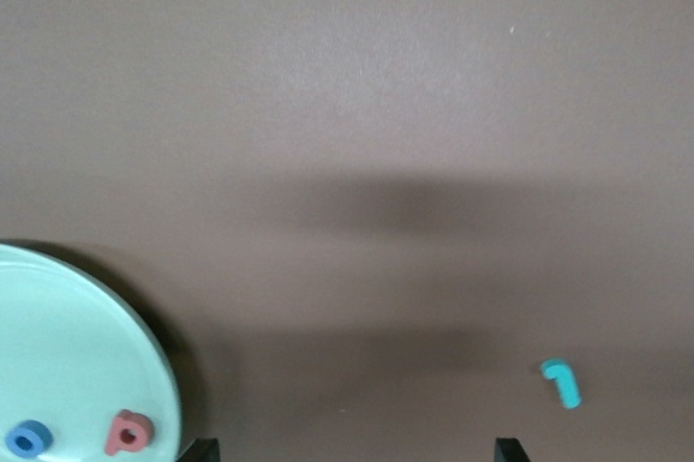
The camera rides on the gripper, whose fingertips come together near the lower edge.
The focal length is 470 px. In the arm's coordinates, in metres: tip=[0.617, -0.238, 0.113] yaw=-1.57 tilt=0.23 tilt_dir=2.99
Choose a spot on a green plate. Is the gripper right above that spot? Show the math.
Green plate: pixel (71, 340)
Where the gripper would land: (377, 313)
Error right in the picture ~ -0.190 m
Error up in the picture ~ -0.014 m
Picture right, in the arm's axes = (cos(yaw), sin(yaw)) = (cos(-1.57), sin(-1.57)) = (0.001, -1.000)
Picture up, in the arm's axes = (-sin(yaw), cos(yaw)) = (1.000, 0.001)
Move = error right * picture right + error up * picture up = -0.190 * (0.001, -1.000) + (-0.014) * (1.000, 0.001) = (-0.014, 0.190) m
Target = tip + move = (0.617, -0.238) + (-0.014, 0.190) = (0.603, -0.048) m
Distance to move = sqrt((-0.014)**2 + 0.190**2) = 0.191 m
Lined up (within 0.02 m)? 0.191 >= 0.02, so no
